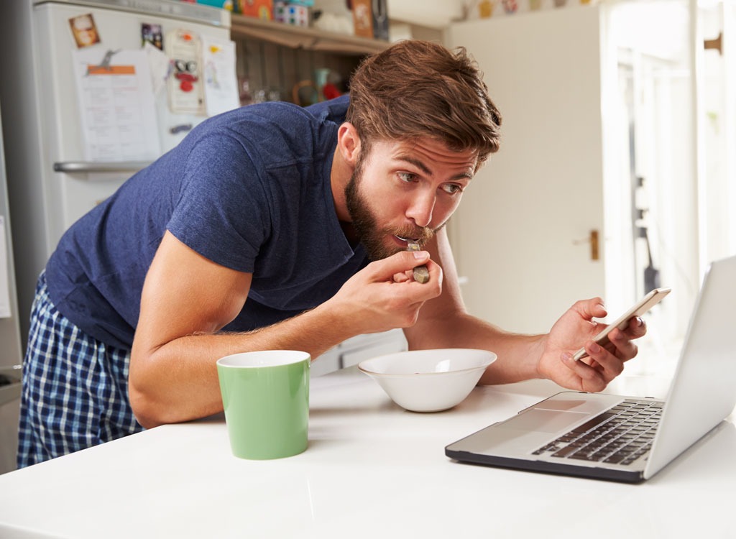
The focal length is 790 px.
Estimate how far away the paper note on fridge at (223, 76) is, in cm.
252.5
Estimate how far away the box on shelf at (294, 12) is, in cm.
318.4
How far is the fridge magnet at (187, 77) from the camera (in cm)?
240.0
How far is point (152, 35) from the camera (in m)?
2.30
